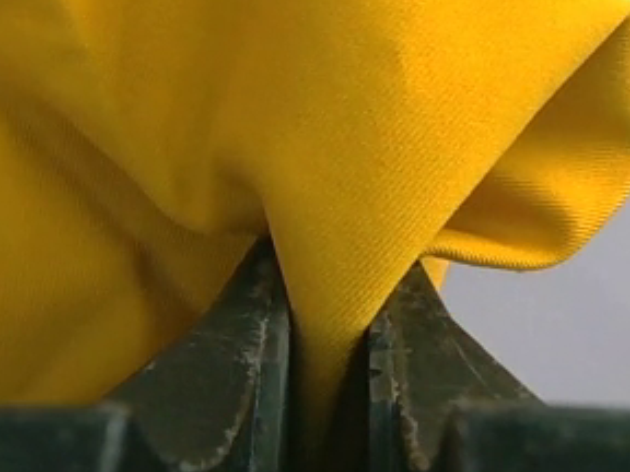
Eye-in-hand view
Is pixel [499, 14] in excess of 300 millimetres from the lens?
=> No.
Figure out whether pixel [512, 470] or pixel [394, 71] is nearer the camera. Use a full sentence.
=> In the depth comparison of pixel [394, 71] and pixel [512, 470], the closer one is pixel [512, 470].
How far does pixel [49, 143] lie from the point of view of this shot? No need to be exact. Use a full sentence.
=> Pixel [49, 143] lies at roughly 144 millimetres from the camera.
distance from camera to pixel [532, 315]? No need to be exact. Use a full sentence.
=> The picture puts pixel [532, 315] at a depth of 937 millimetres.
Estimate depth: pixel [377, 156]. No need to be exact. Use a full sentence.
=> Seen from the camera, pixel [377, 156] lies at a depth of 107 millimetres.
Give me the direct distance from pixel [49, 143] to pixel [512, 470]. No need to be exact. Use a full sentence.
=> Measured in 3D, the distance from pixel [49, 143] to pixel [512, 470] is 121 millimetres.
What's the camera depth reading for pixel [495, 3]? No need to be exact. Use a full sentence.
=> The distance from the camera to pixel [495, 3] comes out to 110 millimetres.
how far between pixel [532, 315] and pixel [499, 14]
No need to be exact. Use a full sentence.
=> Going straight from pixel [532, 315] to pixel [499, 14] covers 855 millimetres.
